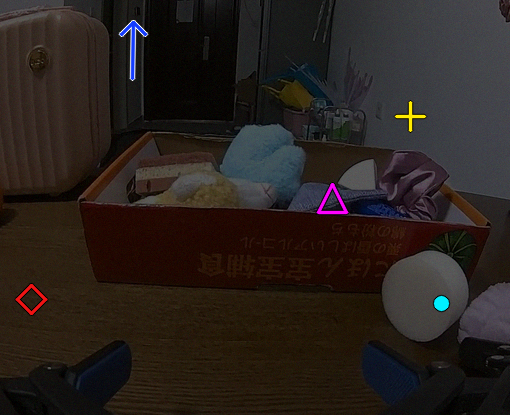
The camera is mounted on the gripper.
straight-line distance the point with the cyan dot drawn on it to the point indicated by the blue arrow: 447.6cm
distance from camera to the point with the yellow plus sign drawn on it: 141.0cm
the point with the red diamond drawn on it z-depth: 23.9cm
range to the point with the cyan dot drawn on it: 20.9cm
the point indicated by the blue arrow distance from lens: 373.8cm
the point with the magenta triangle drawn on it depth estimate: 30.4cm
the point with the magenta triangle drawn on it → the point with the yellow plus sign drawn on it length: 131.2cm
